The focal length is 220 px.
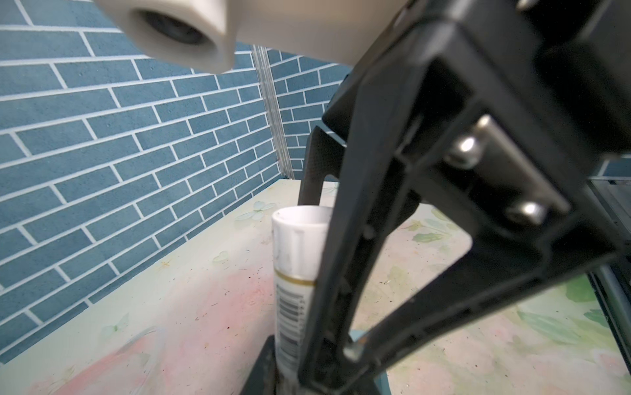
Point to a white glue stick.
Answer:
[293, 274]

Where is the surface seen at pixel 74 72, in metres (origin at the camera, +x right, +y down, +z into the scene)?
(-0.404, -0.234, 0.386)

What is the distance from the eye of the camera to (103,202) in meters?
0.440

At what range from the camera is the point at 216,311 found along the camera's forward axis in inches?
14.04

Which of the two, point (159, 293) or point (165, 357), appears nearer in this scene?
point (165, 357)

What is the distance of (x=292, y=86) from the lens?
2.250 feet

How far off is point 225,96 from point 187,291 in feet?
1.622

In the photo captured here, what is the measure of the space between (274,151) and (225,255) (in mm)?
443

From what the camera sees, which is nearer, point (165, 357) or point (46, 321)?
point (165, 357)

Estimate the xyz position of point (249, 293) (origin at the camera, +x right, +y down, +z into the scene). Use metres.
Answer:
(-0.098, 0.123, 0.375)

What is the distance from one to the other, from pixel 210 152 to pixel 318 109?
34.0 centimetres

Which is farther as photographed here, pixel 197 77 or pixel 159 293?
pixel 197 77

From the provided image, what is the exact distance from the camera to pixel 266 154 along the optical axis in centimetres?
77.5

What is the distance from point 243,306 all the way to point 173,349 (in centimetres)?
10.6

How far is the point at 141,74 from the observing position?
0.462 metres

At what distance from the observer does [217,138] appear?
2.032 feet

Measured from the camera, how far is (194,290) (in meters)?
0.408

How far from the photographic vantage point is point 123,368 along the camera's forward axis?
30.6cm
